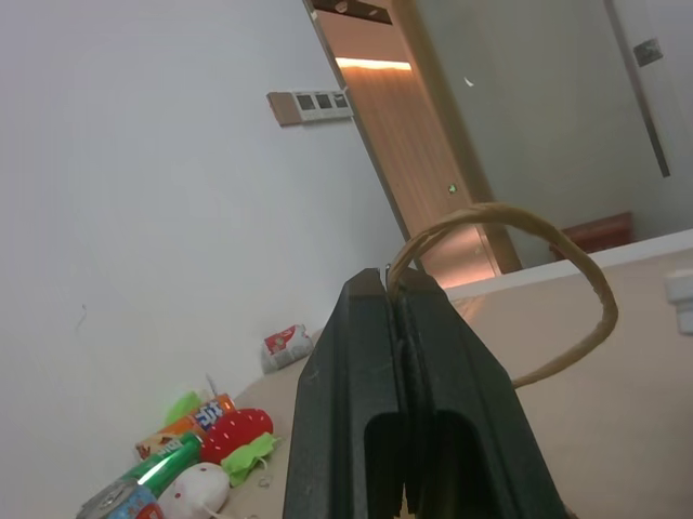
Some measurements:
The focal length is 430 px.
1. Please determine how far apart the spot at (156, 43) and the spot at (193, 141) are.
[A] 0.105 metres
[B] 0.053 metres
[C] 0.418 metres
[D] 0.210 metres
[D]
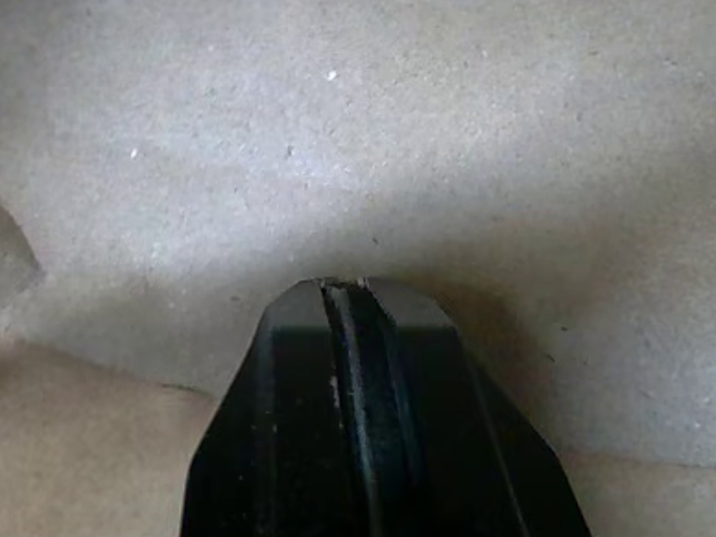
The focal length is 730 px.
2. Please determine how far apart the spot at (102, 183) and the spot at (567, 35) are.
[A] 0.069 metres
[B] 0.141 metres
[A]
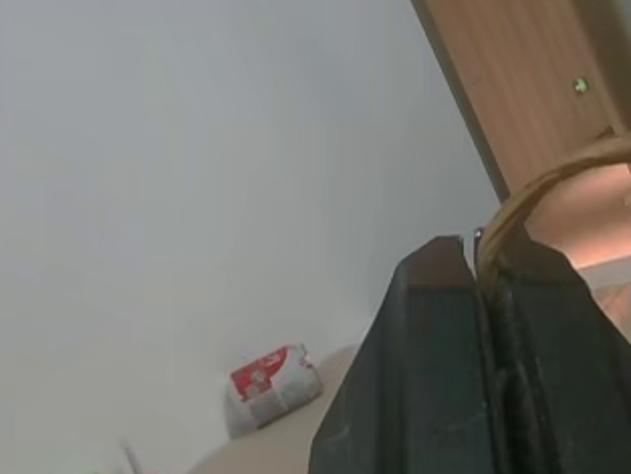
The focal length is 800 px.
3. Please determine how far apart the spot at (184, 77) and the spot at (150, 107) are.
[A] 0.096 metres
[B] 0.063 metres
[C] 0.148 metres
[B]
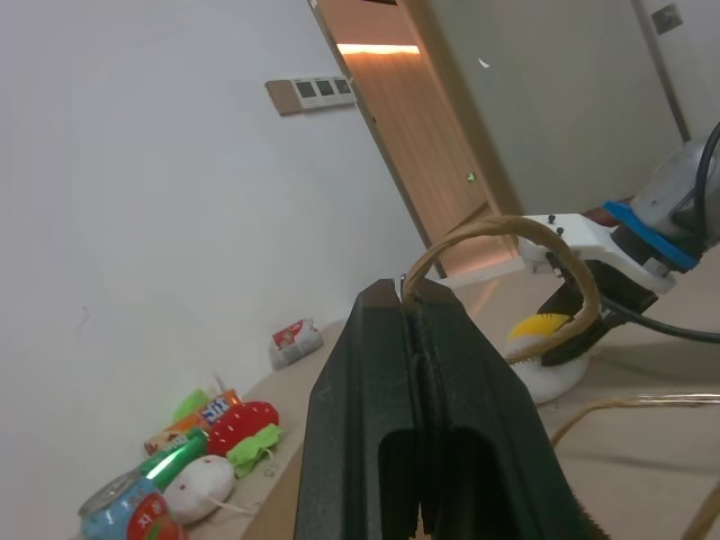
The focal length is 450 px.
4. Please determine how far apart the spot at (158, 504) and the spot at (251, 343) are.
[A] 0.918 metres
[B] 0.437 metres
[B]
